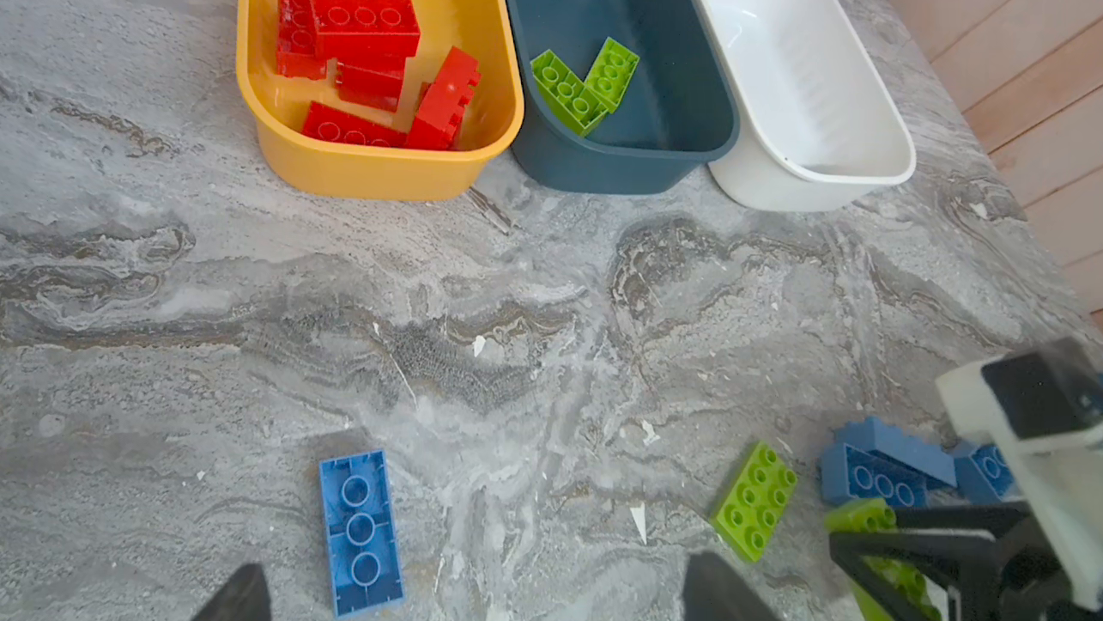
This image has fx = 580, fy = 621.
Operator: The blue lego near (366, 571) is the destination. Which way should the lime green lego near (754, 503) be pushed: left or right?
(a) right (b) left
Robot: (b) left
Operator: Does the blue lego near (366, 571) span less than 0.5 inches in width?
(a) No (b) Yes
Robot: (a) No
